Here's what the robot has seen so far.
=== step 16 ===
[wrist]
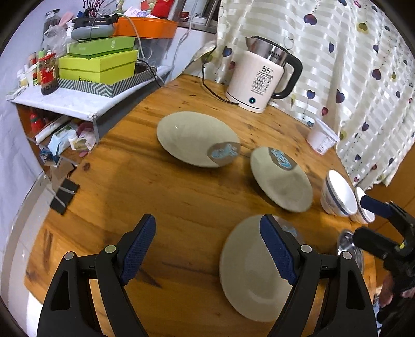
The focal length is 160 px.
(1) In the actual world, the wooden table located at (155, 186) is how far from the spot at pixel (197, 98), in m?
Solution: 0.308
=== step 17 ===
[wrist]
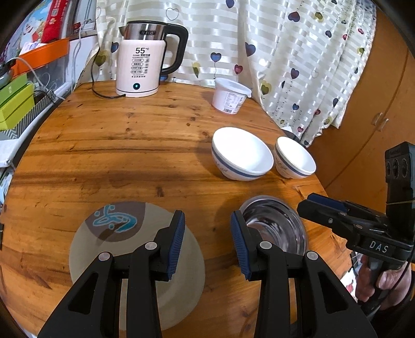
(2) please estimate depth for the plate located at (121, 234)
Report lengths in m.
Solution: 0.152
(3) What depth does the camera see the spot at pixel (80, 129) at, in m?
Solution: 0.261
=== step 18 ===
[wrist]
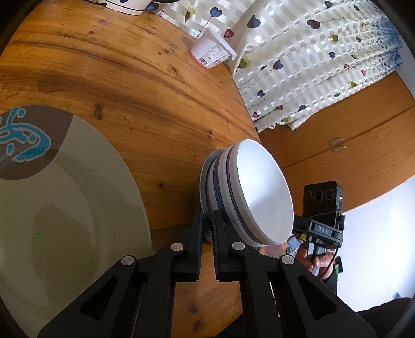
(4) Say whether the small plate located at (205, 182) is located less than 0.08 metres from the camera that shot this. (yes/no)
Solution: No.
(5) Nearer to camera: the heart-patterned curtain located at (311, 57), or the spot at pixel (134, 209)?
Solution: spot at pixel (134, 209)
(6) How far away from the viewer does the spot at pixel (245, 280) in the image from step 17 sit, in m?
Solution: 0.176
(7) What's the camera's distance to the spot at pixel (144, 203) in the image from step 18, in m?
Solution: 0.130
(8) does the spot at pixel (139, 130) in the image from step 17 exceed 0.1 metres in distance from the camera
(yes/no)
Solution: Yes.
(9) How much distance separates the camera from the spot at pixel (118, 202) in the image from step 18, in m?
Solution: 0.084
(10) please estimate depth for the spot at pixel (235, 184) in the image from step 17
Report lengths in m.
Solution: 0.282
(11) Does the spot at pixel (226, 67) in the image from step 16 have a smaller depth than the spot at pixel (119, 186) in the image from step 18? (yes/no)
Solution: No.
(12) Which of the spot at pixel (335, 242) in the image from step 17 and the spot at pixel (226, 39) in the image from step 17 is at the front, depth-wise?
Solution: spot at pixel (335, 242) in the image from step 17
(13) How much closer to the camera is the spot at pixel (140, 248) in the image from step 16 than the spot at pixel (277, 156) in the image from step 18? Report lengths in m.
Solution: 0.928
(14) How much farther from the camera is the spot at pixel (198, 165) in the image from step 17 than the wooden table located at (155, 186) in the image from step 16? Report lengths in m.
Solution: 0.084
